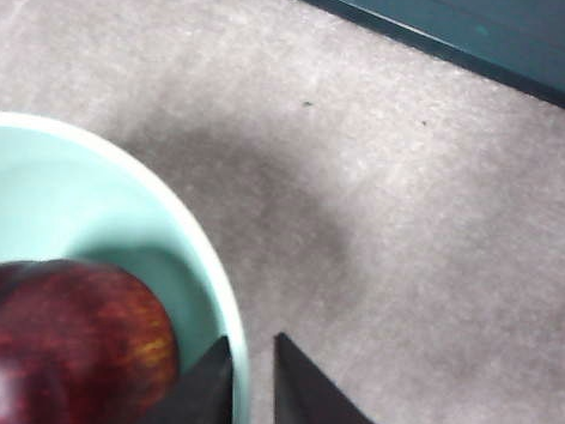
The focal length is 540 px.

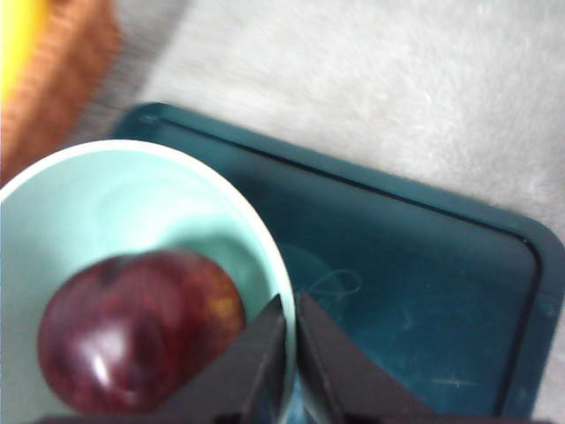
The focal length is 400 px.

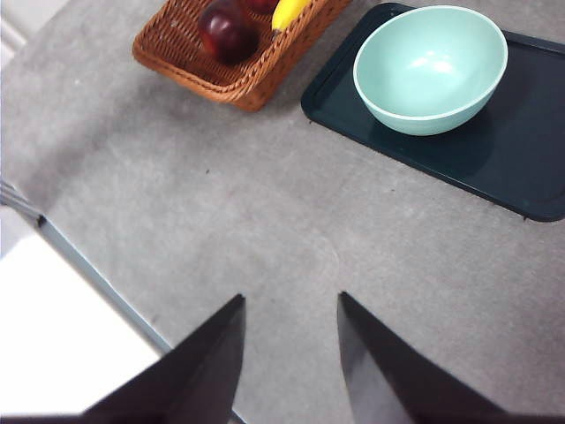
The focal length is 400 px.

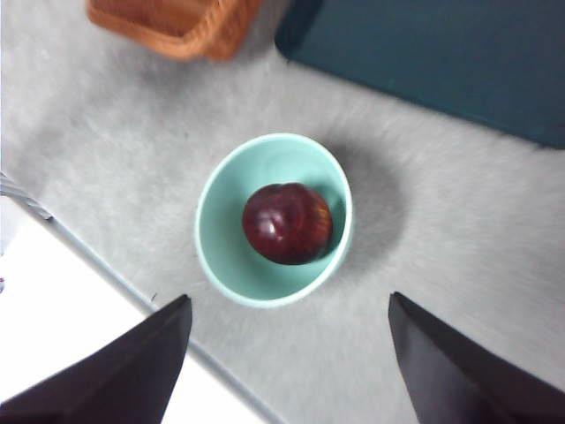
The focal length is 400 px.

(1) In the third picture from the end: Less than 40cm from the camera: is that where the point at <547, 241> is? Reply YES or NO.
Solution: YES
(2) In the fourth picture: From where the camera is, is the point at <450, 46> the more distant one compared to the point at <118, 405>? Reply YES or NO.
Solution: YES
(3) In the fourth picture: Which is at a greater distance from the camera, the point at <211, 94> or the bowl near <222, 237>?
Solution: The point at <211, 94>
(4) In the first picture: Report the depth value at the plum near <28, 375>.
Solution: 10.7cm
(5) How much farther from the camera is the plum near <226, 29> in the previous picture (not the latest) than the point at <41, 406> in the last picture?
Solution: 36.8cm
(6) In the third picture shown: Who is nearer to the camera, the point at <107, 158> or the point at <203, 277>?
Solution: The point at <203, 277>
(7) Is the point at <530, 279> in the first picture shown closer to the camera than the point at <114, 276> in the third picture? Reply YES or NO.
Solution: YES
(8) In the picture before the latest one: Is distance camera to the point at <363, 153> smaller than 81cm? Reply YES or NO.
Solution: YES
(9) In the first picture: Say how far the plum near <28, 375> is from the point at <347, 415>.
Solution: 6.6cm
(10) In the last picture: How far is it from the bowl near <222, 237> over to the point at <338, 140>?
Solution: 12.4cm
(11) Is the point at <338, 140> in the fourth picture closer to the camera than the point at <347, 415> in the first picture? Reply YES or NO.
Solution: NO
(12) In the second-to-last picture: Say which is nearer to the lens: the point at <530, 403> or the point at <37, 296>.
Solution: The point at <530, 403>
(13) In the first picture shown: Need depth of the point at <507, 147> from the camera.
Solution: 15.3cm
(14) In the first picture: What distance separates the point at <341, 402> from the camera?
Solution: 9.0cm
